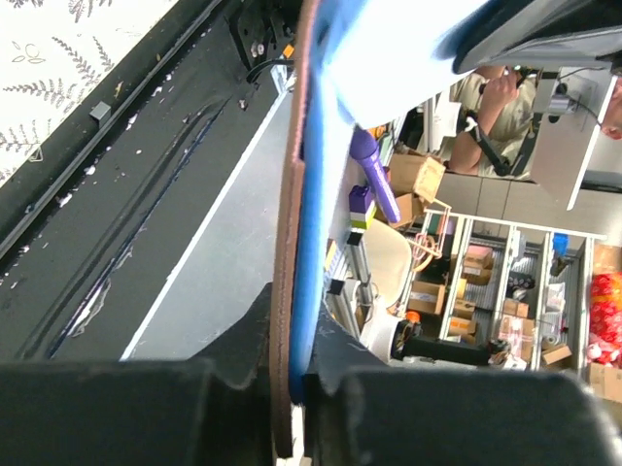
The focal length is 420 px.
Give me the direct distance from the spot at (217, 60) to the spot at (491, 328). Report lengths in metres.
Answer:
3.94 m
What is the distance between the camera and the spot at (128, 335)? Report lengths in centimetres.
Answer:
32 cm
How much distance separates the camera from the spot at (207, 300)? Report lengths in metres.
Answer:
0.42 m
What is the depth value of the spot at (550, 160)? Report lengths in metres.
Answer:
1.03 m
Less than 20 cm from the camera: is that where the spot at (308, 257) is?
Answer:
Yep
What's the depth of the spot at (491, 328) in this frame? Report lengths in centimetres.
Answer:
378 cm
